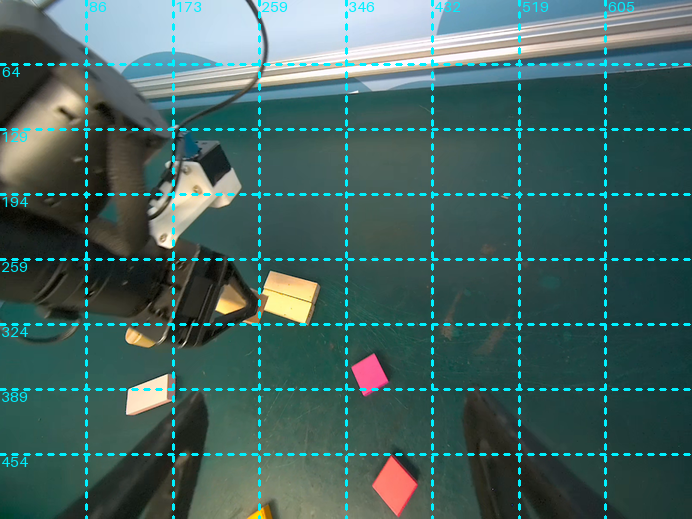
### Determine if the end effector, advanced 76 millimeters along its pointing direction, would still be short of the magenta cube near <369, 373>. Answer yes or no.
Yes.

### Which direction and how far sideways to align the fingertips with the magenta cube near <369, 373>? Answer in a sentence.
Lining my fingers up with the magenta cube near <369, 373> takes a sideways move of 48 millimeters right.

